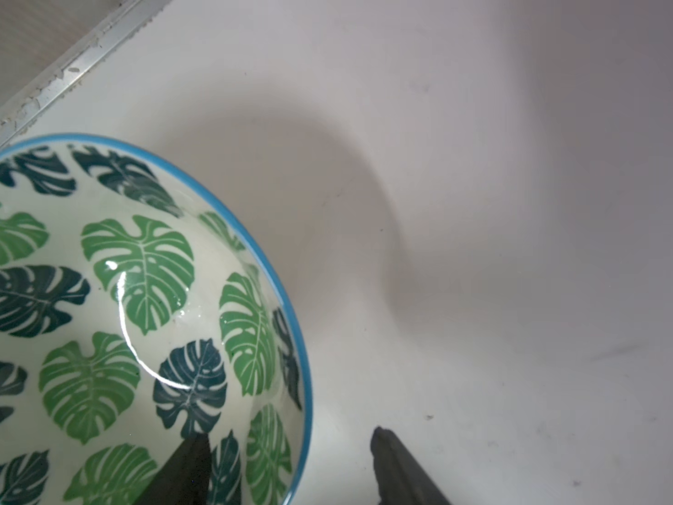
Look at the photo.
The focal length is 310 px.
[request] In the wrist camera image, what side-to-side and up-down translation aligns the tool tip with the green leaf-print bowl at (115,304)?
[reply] 7.5 cm to the left, then 1.7 cm up
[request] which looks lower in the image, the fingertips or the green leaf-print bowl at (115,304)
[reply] the fingertips
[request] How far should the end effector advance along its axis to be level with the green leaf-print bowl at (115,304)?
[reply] 4.9 cm
